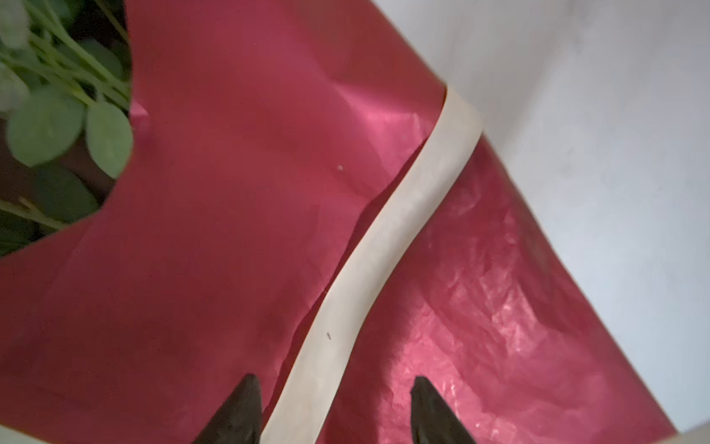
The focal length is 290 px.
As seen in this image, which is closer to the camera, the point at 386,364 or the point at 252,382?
the point at 252,382

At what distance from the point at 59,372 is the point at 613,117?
373mm

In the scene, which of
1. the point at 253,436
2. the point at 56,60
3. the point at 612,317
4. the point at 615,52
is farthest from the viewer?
the point at 615,52

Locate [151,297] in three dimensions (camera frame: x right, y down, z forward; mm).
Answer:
(-104, 36, 138)

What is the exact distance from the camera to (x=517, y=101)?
213 millimetres

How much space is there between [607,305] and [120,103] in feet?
1.053

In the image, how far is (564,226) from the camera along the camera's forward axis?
0.210 metres

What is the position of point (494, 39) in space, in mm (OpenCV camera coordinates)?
(98, -121, 215)

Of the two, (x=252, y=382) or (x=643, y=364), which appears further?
(x=643, y=364)

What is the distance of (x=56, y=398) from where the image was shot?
0.399 feet

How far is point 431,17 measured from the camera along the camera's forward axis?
207mm

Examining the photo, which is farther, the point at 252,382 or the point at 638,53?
the point at 638,53

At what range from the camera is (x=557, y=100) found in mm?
220

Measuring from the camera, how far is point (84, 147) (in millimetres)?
145

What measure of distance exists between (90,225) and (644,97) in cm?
37.6

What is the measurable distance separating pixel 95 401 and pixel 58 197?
97mm

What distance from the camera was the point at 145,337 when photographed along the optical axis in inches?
5.33

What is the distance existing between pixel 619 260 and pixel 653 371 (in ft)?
0.250

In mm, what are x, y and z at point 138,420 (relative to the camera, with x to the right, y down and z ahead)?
(-106, 91, 131)

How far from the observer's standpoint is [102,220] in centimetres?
13.6

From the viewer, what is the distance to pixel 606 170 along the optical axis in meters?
0.221

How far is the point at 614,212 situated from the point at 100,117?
32.2 cm

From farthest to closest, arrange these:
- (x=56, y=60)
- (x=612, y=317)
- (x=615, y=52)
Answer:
(x=615, y=52) → (x=612, y=317) → (x=56, y=60)
